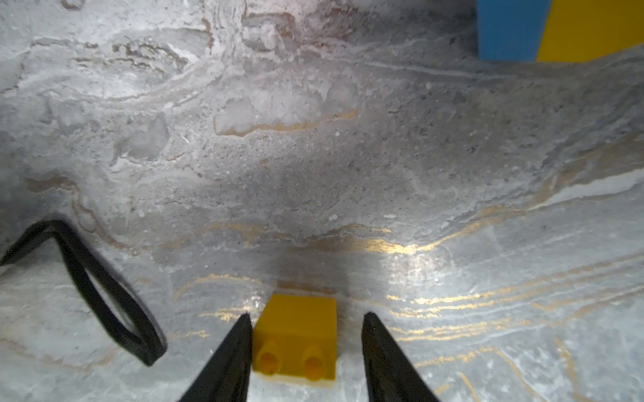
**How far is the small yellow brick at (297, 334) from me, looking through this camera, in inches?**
3.5

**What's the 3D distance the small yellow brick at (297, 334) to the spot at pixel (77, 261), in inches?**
4.8

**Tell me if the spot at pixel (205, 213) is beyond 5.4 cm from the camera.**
Yes

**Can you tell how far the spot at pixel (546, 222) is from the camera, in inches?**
4.4

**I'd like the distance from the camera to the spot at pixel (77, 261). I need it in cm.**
11.9

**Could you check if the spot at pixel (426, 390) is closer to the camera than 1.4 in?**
No

